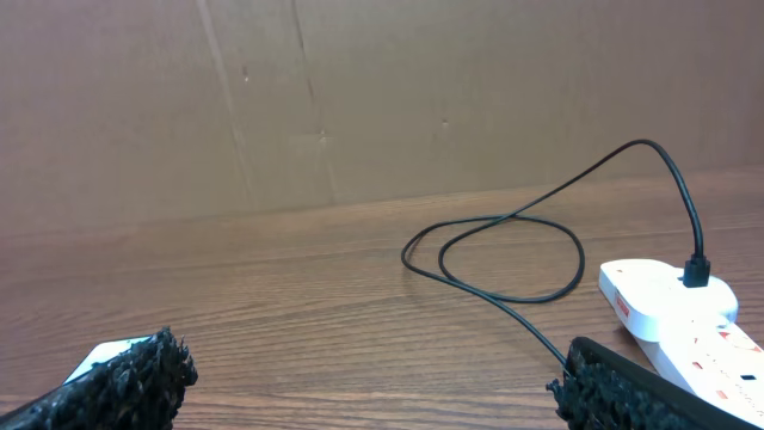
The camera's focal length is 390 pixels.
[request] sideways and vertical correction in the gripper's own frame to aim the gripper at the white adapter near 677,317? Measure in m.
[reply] Go 0.207 m to the right and 0.105 m down.
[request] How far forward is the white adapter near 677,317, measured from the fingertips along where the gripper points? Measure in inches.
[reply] It's 5.6 in.
